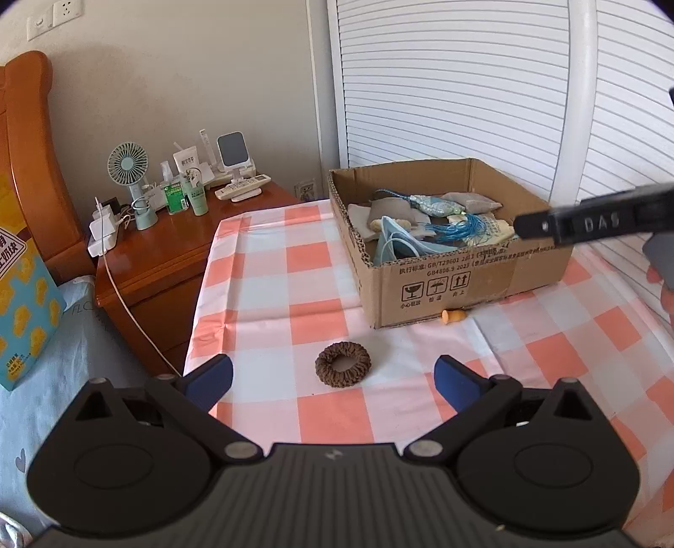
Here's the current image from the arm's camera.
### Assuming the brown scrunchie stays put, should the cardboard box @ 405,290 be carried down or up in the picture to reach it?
down

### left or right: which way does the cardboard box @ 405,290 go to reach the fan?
left

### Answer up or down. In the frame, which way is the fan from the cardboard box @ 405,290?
up

